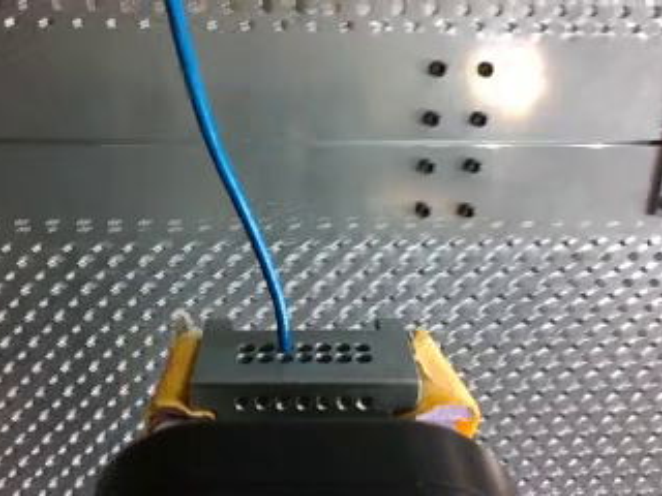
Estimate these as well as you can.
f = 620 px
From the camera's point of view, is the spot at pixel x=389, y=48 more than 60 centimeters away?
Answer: nope
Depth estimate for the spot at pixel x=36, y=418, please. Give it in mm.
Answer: 449 millimeters
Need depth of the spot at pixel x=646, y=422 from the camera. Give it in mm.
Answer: 505 millimeters
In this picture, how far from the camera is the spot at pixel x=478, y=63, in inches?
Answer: 15.8 inches
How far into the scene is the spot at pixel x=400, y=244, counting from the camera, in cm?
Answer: 43.4 centimeters
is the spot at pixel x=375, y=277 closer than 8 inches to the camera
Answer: nope
